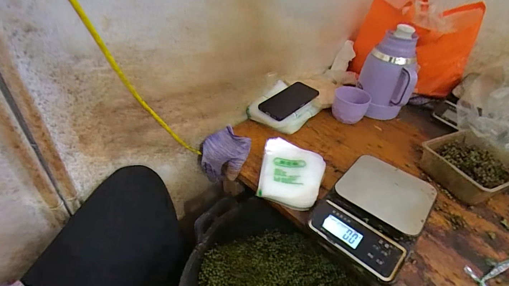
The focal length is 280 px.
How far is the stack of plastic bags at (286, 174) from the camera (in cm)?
56.2
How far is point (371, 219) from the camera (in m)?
0.458
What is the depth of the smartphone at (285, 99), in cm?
72.0
